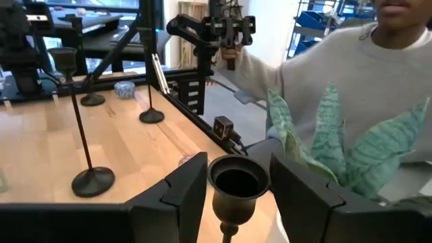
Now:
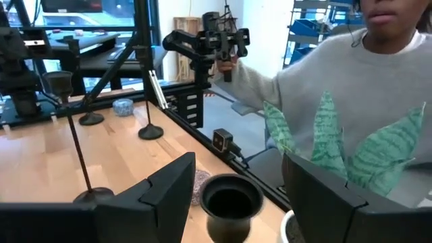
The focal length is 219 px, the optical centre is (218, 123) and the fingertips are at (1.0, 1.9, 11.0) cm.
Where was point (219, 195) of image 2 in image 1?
[227, 174]
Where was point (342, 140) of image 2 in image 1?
[343, 132]
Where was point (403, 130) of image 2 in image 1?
[405, 125]
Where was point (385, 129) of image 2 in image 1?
[387, 123]
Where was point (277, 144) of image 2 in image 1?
[280, 131]
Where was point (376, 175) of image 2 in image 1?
[374, 166]
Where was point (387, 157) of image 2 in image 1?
[386, 150]
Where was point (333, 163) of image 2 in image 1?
[333, 153]
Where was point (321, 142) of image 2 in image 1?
[322, 132]
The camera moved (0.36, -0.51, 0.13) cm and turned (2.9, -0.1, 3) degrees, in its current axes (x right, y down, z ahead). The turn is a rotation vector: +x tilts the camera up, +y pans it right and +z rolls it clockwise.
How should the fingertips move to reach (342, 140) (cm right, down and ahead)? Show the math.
Match in image 1: (343, 132)
Lens distortion: small
Without the rotation = (343, 132) rotated by (-2.9, 0.1, -3) degrees = (344, 137)
Disparity in y = 137 - 140 = -3 px, too small to triangulate
Depth ≈ 26.1 cm
Right of the camera ≈ 15.0 cm
Down from the camera ≈ 2.1 cm
From the fingertips = (right, down, depth) - fingertips = (15.0, 2.1, 26.1) - (1.0, 1.9, 11.0) = (14.0, 0.2, 15.1) cm
Between the fingers? no
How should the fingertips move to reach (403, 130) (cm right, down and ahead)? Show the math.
Match in image 1: (405, 125)
Lens distortion: small
Without the rotation = (405, 125) rotated by (-2.9, 0.1, -3) degrees = (406, 126)
Disparity in y = 126 - 130 = -4 px, too small to triangulate
Depth ≈ 22.0 cm
Right of the camera ≈ 18.9 cm
Down from the camera ≈ 0.7 cm
From the fingertips = (right, down, depth) - fingertips = (18.9, 0.7, 22.0) - (1.0, 1.9, 11.0) = (17.9, -1.2, 11.0) cm
Between the fingers? no
